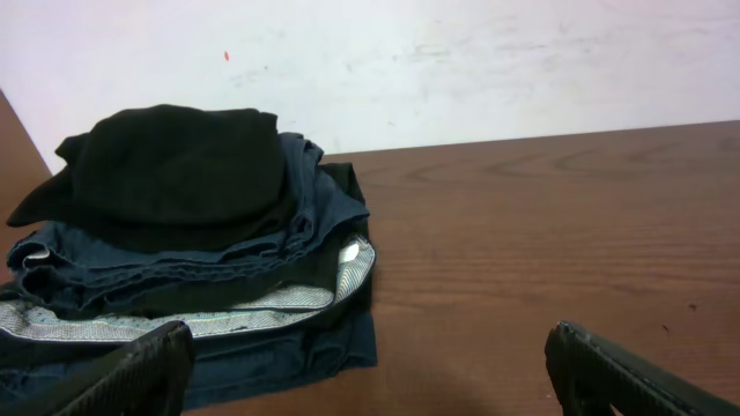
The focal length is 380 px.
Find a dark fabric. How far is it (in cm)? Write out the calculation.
Position in the image: (170, 184)
Endpoints: (44, 182), (284, 174)
Apparent span = √((284 − 44)² + (182 − 174)²) = 240 px
Real span ≈ 18.3 cm
Depth = focal length × real span / apparent span = 380 × 18.3 / 240 = 29.0 cm
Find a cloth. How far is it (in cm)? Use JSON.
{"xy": [78, 275], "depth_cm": 25.0}
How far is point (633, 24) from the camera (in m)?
0.518
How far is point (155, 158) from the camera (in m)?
0.311
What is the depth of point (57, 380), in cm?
23.9
